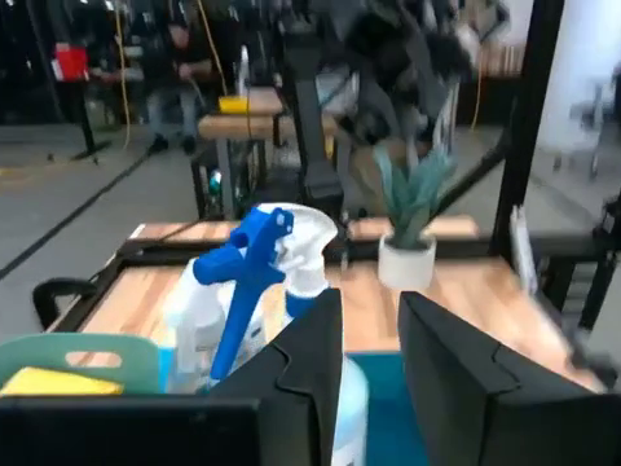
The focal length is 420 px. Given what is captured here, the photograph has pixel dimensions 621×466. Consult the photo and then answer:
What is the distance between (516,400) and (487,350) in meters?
0.018

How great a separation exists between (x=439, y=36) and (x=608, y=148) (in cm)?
405.4

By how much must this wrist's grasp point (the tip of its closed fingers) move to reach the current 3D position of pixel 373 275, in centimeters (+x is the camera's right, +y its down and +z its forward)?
(10.0, 5.7, 66.3)

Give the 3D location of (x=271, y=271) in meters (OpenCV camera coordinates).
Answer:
(-0.021, 0.021, 0.235)

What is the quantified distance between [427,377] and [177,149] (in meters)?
5.085

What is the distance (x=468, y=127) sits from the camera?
402.0 cm

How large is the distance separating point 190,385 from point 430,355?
0.275m

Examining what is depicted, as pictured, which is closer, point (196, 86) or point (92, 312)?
point (92, 312)

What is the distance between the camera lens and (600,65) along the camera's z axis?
326.4 centimetres

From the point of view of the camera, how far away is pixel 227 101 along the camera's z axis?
2156 millimetres

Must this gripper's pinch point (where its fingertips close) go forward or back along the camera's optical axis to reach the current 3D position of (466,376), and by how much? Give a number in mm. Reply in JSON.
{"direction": "back", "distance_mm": 46}

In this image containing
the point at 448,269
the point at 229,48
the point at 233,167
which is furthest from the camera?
the point at 229,48

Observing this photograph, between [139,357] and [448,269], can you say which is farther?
[448,269]

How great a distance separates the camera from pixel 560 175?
3.625m

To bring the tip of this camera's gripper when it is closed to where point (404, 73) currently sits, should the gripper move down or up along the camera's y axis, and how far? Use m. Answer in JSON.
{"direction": "up", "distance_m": 0.170}

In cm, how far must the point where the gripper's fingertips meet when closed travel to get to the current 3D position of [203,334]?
21.7

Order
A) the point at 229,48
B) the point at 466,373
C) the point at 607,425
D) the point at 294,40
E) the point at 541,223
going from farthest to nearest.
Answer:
the point at 229,48
the point at 541,223
the point at 294,40
the point at 466,373
the point at 607,425

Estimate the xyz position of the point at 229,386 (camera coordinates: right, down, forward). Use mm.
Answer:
(-11, 21, 59)

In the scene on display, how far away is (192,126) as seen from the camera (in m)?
4.608

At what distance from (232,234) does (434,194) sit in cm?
49.1

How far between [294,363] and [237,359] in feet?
0.626

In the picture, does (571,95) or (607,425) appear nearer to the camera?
(607,425)

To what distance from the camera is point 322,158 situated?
73.2cm

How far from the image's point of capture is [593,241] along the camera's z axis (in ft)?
2.632

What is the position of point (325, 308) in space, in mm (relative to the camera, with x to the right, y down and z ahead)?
(3, 16, 90)

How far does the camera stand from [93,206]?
11.265 feet

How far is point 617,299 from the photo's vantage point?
6.706ft
